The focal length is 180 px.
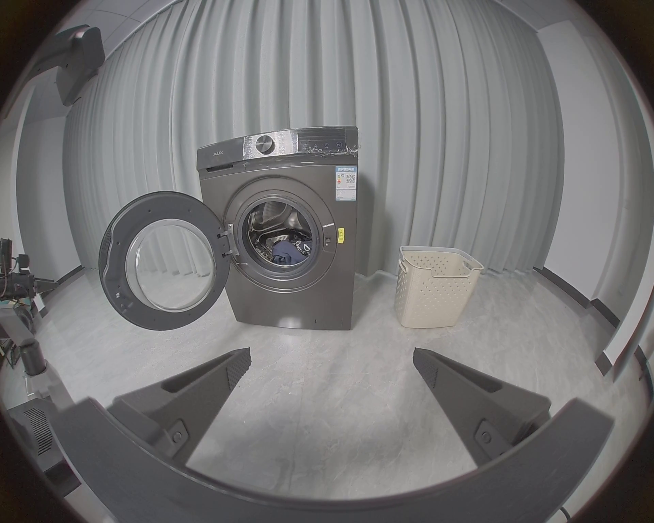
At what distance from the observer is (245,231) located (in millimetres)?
661

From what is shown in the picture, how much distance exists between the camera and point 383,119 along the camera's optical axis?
84.2 centimetres

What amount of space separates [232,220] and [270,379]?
63.5 centimetres

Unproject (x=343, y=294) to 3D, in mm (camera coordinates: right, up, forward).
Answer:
(69, -135, 719)

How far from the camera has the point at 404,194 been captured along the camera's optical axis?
1.04 meters

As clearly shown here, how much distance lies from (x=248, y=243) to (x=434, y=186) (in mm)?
1139

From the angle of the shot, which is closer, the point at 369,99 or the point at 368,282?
the point at 369,99

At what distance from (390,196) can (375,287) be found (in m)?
0.61

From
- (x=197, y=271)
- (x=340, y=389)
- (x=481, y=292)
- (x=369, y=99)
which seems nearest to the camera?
(x=340, y=389)

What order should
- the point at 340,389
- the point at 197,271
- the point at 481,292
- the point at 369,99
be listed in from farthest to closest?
the point at 197,271 → the point at 481,292 → the point at 369,99 → the point at 340,389

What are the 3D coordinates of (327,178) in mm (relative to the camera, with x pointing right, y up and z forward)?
(1, 264, 535)

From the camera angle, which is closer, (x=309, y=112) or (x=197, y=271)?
(x=309, y=112)

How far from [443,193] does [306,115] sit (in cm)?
99.4

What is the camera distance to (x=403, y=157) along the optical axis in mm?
944

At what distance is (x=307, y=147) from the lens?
1.610 ft

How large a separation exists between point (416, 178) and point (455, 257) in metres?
0.54

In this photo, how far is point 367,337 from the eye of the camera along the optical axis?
0.78 m

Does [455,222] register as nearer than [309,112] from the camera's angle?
No

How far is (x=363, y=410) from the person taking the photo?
482mm

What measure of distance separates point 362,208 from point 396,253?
41.5 centimetres

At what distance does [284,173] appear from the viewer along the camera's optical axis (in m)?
0.53

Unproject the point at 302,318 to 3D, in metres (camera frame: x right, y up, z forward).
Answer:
(-0.114, -0.266, 0.793)

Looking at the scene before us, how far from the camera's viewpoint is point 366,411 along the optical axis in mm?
475
